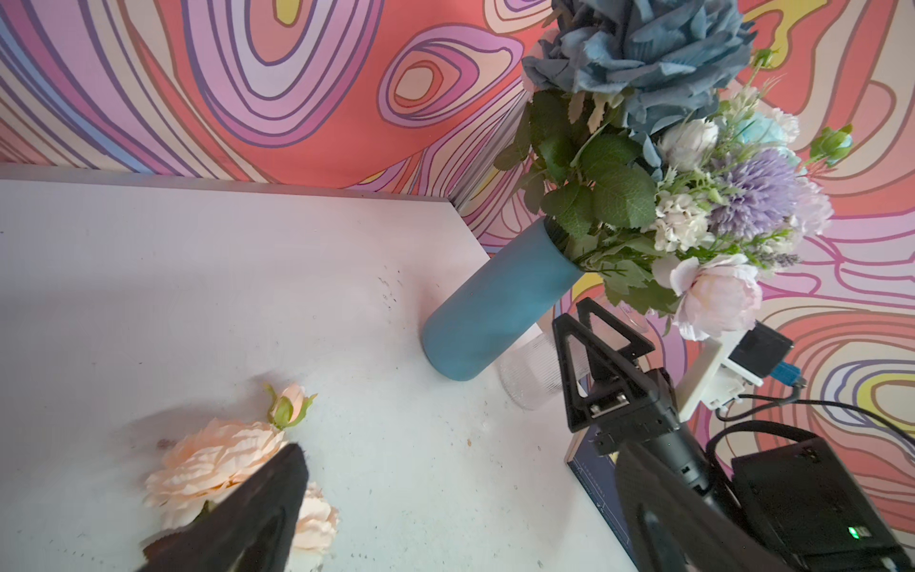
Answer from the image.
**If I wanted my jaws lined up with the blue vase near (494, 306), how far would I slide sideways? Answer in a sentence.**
Compared with the fingertips, the blue vase near (494, 306) sits off to the side by 1.6 inches right.

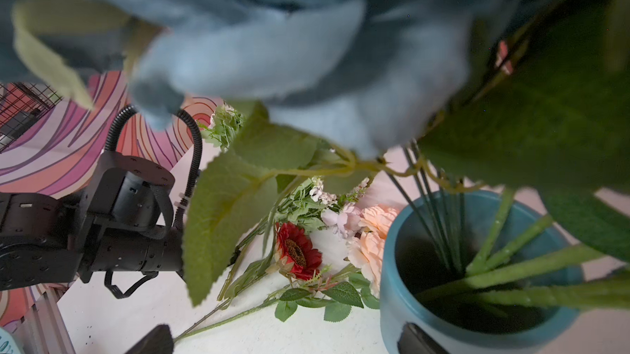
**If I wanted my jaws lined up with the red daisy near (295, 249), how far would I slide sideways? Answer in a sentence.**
Compared with the fingertips, the red daisy near (295, 249) sits off to the side by 0.8 inches right.

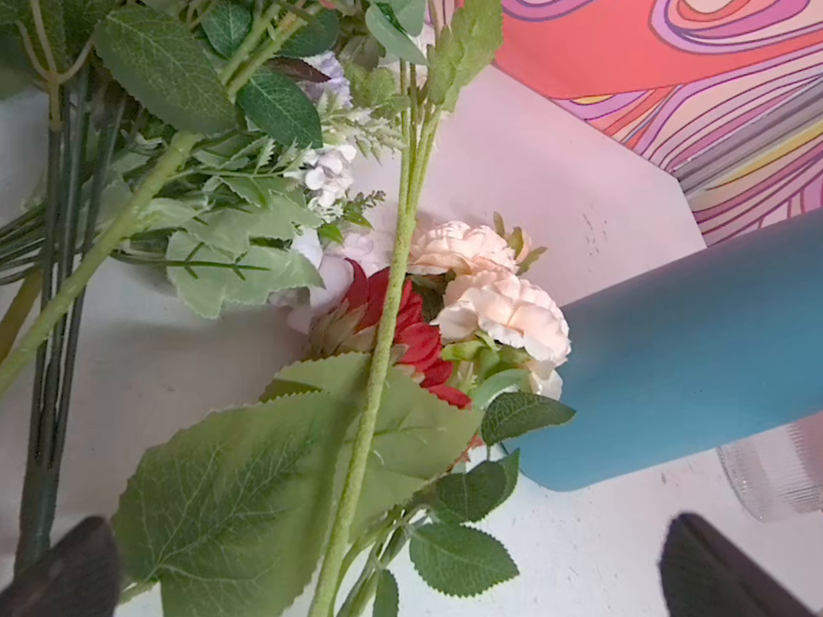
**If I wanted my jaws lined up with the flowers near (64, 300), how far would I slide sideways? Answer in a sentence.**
Compared with the fingertips, the flowers near (64, 300) sits off to the side by 3.6 inches left.

